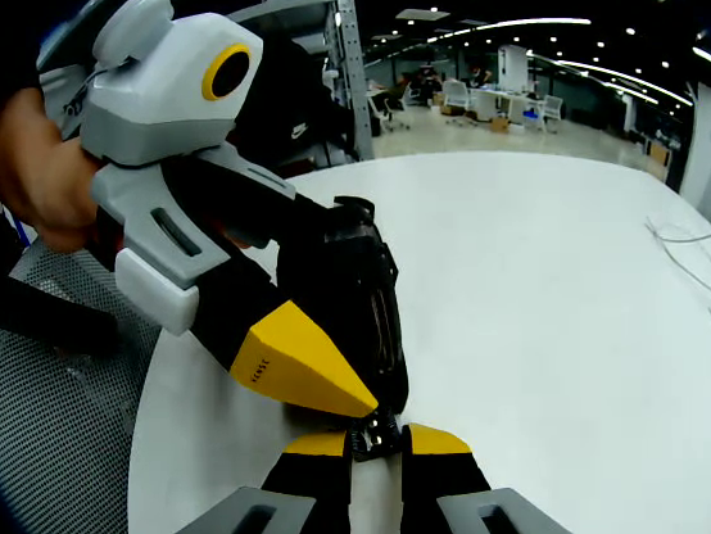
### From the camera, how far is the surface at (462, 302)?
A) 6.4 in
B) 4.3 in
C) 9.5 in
A)

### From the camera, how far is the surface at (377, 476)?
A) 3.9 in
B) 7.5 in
A)

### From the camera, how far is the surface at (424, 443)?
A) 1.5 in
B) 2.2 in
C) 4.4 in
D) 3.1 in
D)

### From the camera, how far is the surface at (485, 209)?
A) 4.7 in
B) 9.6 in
B)

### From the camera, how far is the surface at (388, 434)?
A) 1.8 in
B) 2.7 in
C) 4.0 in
C)

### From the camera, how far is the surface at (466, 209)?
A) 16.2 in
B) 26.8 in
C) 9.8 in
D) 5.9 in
C)

